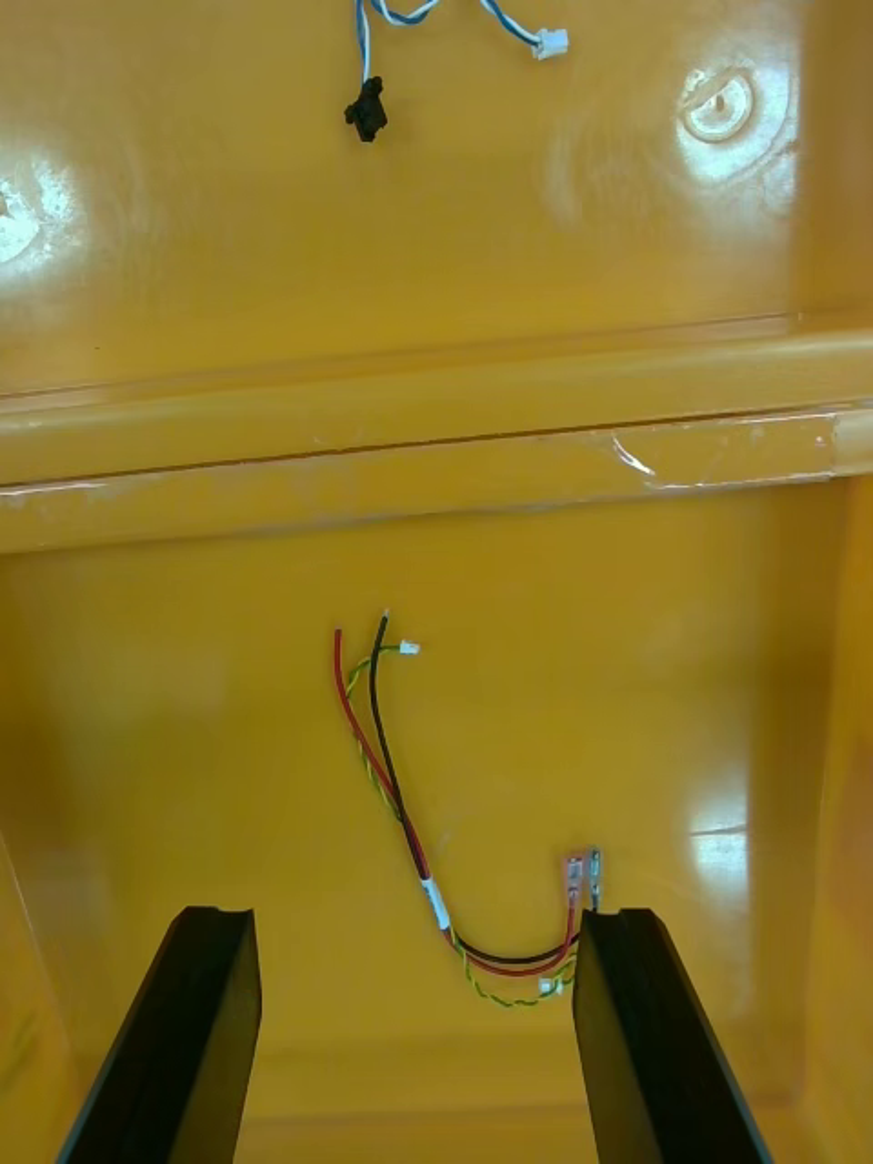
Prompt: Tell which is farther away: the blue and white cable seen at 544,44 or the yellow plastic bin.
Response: Probably the blue and white cable.

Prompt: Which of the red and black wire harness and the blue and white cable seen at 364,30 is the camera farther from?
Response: The red and black wire harness is the farther one.

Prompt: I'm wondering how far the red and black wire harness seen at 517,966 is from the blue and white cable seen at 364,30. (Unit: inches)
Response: Looks like 12.3 in.

